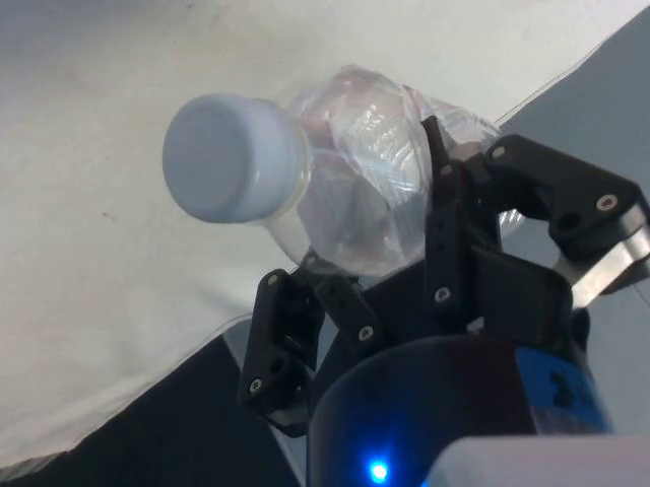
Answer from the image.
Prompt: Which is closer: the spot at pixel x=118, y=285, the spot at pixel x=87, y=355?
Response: the spot at pixel x=118, y=285

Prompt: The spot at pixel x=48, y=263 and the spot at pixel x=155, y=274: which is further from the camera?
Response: the spot at pixel x=155, y=274

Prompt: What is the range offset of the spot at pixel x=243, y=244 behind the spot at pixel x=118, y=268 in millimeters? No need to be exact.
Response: 88 mm

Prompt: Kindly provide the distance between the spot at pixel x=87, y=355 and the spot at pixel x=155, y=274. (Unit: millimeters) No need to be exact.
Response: 142 mm

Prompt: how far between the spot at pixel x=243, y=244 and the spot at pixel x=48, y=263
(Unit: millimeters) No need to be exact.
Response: 183 mm

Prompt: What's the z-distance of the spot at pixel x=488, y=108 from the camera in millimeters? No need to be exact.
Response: 587 mm

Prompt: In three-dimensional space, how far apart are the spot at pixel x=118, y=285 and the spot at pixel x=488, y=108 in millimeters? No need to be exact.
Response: 370 mm

